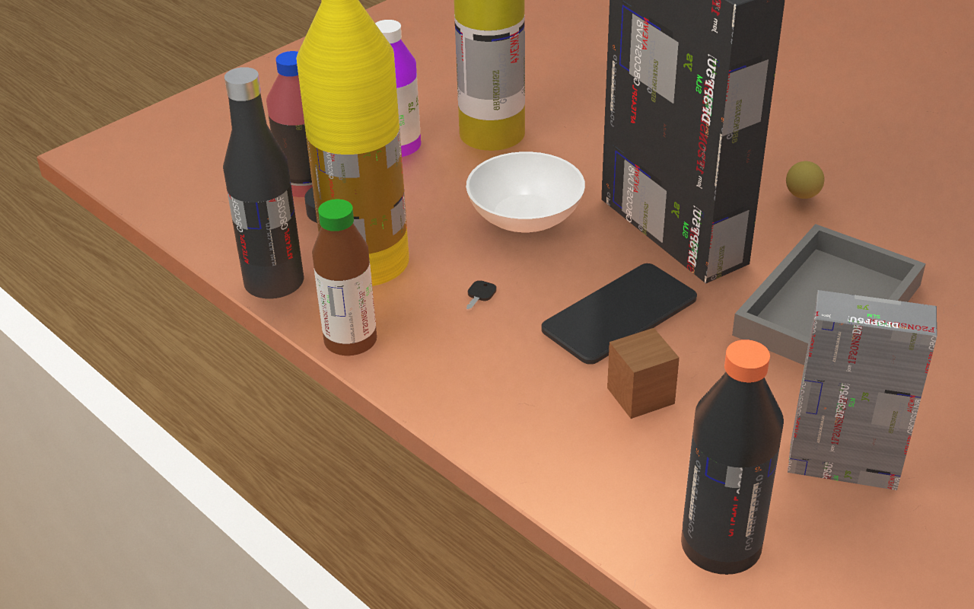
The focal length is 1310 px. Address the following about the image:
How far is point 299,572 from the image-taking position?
62.8 cm

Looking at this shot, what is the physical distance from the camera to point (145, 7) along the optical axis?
355.1cm

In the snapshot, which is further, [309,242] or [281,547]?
[309,242]

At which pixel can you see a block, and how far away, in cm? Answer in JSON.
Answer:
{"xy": [642, 372], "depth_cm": 111.5}

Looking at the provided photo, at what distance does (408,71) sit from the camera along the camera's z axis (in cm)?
141.7

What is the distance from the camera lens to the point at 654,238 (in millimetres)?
1338

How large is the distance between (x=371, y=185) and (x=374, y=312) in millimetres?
119

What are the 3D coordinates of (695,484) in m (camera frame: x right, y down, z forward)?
(0.155, 0.134, 0.974)

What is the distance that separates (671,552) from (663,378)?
0.545 feet

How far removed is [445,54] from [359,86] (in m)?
0.520

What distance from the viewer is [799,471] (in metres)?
1.087

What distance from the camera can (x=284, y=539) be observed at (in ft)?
2.113

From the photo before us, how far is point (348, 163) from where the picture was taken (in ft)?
3.950

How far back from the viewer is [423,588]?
2012 mm

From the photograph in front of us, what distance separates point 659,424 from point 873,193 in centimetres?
43.4

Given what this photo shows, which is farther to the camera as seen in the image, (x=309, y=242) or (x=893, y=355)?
(x=309, y=242)

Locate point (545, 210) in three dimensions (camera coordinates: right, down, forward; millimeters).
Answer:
(62, -99, 1383)

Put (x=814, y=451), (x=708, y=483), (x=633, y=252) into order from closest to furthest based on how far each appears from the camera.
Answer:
(x=708, y=483)
(x=814, y=451)
(x=633, y=252)
